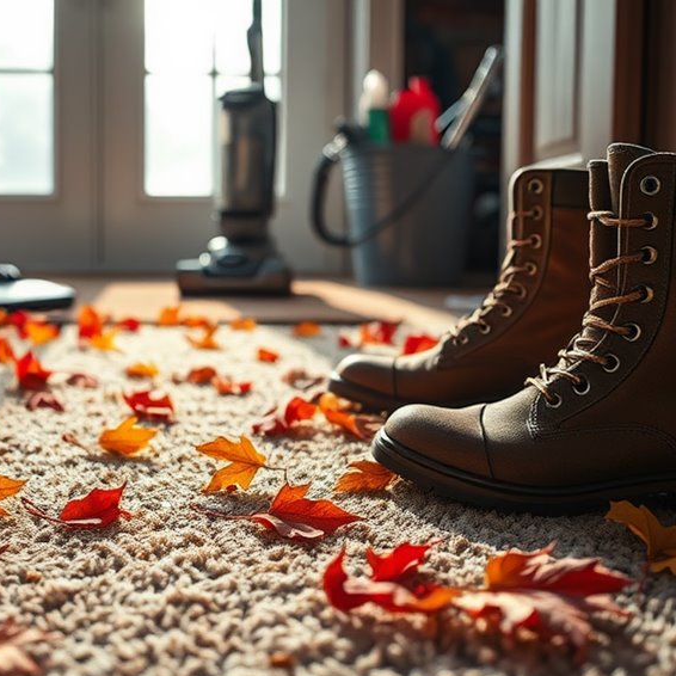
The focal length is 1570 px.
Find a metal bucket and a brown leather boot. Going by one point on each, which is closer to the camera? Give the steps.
Metal bucket: pixel (400, 211), depth ≈ 267.9 cm
Brown leather boot: pixel (502, 315), depth ≈ 125.7 cm
Depths: 125.7 < 267.9
Closer to the camera: brown leather boot
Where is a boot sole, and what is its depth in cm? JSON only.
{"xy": [598, 497], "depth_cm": 107.2}
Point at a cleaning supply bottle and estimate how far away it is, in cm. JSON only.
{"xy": [375, 106], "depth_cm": 265.8}
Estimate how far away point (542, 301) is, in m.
1.239
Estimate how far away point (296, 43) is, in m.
3.114
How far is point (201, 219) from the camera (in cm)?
314.8
